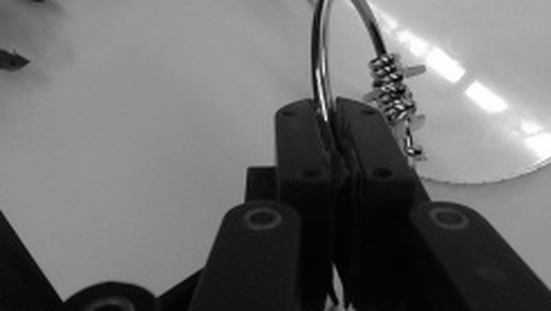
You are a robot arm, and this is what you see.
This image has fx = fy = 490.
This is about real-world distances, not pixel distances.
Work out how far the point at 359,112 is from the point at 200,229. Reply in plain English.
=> approx 25.4 cm
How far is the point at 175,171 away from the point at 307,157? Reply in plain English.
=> Best guess: 27.9 cm.
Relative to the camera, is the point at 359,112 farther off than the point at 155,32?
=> No
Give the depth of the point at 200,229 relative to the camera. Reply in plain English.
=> Somewhere near 34.5 cm.
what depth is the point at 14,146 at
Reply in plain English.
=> I'd say 40.1 cm.
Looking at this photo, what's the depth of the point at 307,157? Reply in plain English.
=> I'd estimate 8.6 cm.
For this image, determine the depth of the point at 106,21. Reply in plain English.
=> Close to 38.1 cm.
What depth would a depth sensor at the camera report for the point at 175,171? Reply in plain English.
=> Estimated at 35.4 cm.
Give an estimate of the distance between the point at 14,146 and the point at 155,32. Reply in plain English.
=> It's about 15.3 cm.
